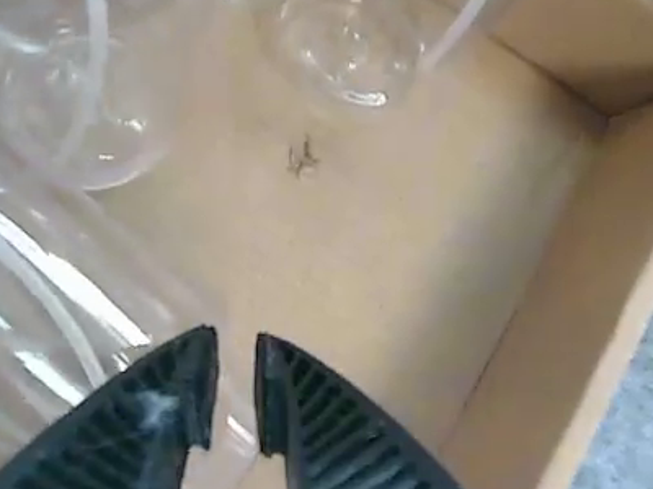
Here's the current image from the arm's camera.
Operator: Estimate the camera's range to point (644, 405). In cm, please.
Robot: 18.6
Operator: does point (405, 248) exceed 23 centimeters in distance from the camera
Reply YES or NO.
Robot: NO
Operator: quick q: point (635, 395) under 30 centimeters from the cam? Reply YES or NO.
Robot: YES
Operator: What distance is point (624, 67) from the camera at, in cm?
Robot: 17.7
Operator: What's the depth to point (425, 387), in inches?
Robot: 6.8
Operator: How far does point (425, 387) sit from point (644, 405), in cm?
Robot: 5.6
